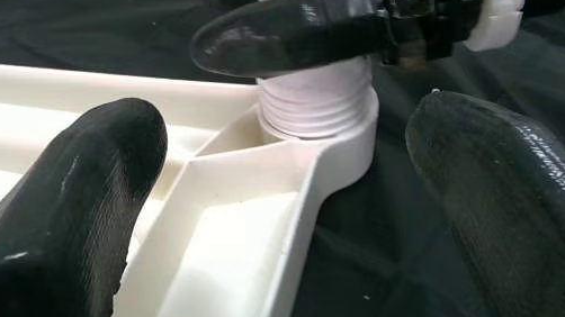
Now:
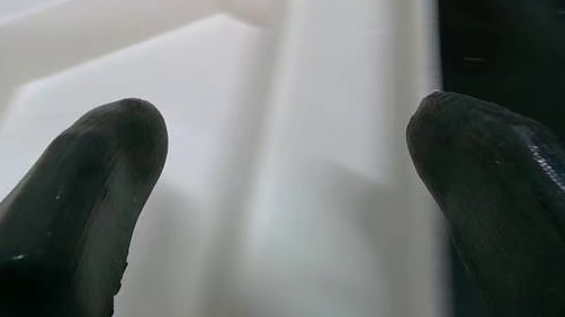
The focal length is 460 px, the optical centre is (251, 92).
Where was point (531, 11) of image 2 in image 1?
[436, 248]
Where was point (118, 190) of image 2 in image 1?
on the gripper
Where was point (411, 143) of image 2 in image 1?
on the gripper
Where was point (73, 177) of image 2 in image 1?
on the gripper
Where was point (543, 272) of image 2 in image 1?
on the gripper
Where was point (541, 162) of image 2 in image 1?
on the gripper
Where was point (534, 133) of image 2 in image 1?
on the gripper
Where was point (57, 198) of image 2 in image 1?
on the gripper
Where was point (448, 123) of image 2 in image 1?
on the gripper
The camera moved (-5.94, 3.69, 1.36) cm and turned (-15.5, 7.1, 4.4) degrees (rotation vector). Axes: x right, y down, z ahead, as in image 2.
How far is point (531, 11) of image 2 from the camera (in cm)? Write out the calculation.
Match in image 1: (436, 248)
Lens distortion: small
Without the rotation = (436, 248) rotated by (15.5, -7.1, -4.4) degrees = (371, 103)
Parallax in x = 371 - 531 = -160 px
Pixels from centre = 371 - 251 = 120 px
Depth = (focal length * move right - pixels from centre * move ahead) / parallax = (460 * (-5.94) - 120 * 1.36) / (-160) = (-2732.4 - 163.2) / (-160) = -2895.6 / (-160) = 18.1 cm
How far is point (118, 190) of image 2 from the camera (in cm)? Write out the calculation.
Match in image 1: it moves with the camera, so can't triangulate
Depth by eye: about 7.5 cm
